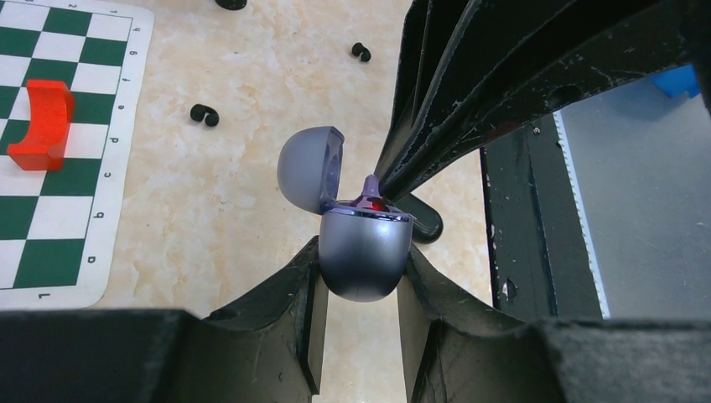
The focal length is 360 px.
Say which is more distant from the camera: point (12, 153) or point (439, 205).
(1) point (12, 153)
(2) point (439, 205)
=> 2
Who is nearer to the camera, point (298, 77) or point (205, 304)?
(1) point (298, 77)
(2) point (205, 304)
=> 2
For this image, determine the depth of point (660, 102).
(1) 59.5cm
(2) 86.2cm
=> 1
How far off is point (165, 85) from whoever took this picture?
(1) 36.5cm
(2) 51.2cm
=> 1
